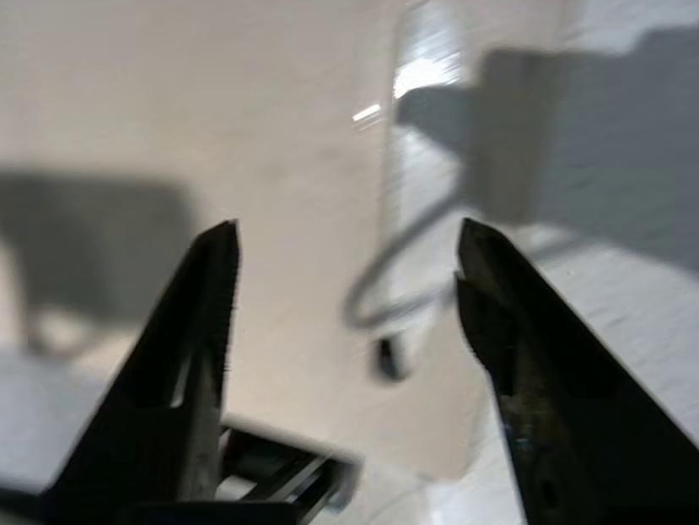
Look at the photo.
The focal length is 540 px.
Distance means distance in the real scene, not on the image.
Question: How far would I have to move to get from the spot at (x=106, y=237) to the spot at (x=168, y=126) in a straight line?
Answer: That's roughly 6.4 cm.

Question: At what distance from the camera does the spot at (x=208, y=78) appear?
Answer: 18.9 cm, roughly.

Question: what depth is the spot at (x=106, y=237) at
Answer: Its depth is about 23.2 cm.

